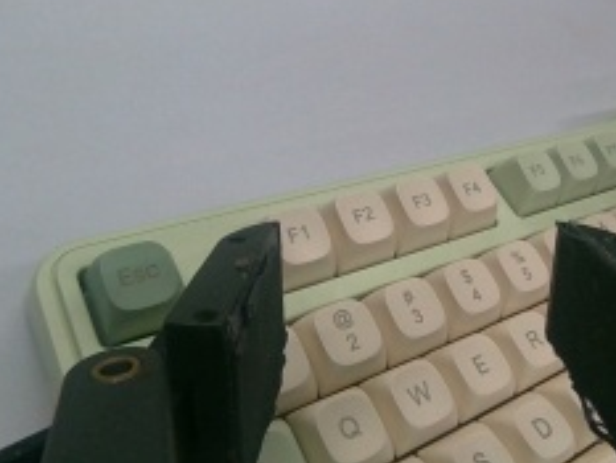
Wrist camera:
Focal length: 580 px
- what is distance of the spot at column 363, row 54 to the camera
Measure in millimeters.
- 266 mm
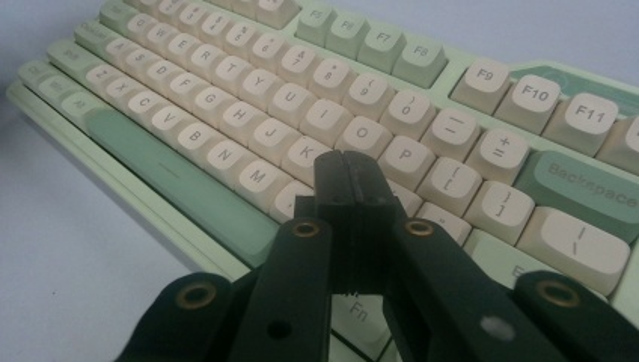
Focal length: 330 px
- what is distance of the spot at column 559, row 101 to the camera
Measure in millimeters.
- 125 mm
